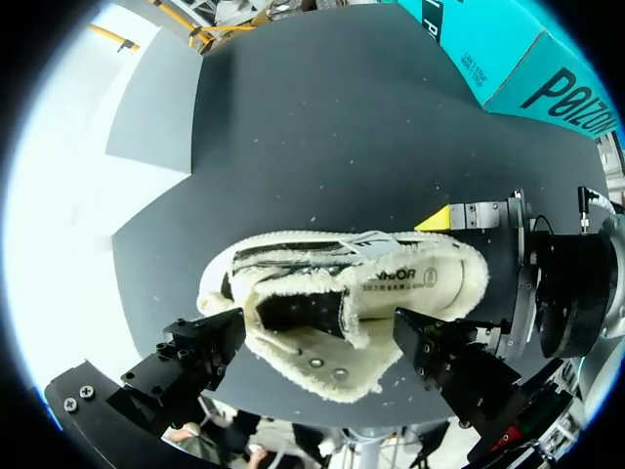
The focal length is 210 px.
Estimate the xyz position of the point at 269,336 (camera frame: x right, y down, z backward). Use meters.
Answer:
(-0.034, 0.067, -0.130)

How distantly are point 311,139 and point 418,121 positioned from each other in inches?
4.54

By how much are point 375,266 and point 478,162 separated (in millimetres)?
173

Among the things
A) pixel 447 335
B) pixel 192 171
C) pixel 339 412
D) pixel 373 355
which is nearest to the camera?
pixel 447 335

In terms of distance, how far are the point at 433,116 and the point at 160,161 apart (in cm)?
31.6

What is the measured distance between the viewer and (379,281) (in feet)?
0.547

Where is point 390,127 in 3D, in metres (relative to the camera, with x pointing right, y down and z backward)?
(0.073, -0.113, -0.177)

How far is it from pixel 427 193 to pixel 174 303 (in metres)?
0.374

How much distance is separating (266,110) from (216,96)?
0.113 meters

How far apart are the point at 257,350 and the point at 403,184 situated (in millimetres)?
187

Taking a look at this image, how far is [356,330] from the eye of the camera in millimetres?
107

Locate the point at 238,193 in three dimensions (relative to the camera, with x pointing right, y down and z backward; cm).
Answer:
(-9.1, -5.2, -22.0)

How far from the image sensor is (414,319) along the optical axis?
0.081 m

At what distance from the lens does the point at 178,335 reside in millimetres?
60

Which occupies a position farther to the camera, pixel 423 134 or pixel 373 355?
pixel 423 134

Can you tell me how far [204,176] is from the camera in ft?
0.768

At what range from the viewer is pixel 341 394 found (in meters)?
0.095

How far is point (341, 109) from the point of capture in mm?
189

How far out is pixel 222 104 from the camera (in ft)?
0.744

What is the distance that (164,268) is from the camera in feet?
0.861

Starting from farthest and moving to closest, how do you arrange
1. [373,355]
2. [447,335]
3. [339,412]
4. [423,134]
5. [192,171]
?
[192,171] → [339,412] → [423,134] → [373,355] → [447,335]

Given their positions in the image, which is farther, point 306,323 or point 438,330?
point 306,323

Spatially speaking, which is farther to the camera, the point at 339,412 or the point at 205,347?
the point at 339,412
